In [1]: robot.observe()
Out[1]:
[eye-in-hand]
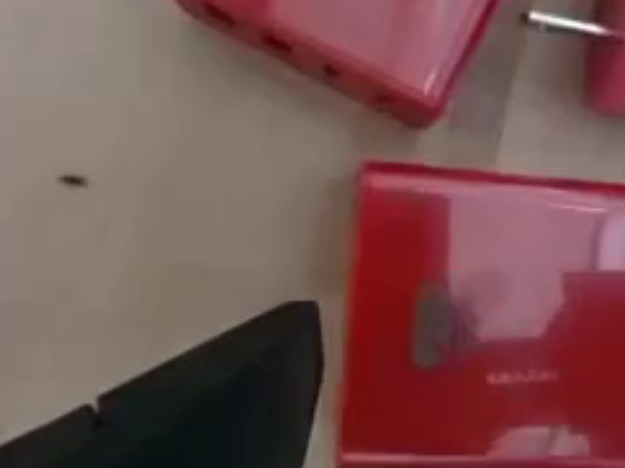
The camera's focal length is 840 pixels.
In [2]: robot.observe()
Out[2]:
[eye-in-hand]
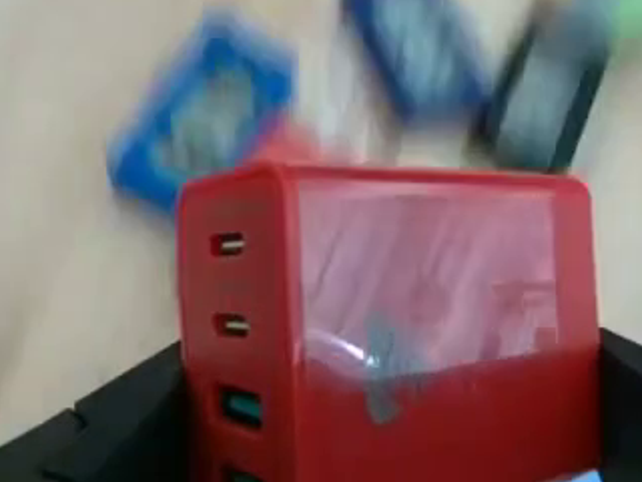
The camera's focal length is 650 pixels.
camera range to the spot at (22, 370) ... 18.9 cm
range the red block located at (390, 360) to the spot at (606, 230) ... 20.0 cm
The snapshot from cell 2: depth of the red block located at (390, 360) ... 7.5 cm
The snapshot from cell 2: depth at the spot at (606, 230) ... 24.6 cm
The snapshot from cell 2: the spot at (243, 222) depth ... 7.6 cm
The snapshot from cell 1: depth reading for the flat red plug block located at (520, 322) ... 11.5 cm
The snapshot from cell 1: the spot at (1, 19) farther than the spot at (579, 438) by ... 3.0 cm
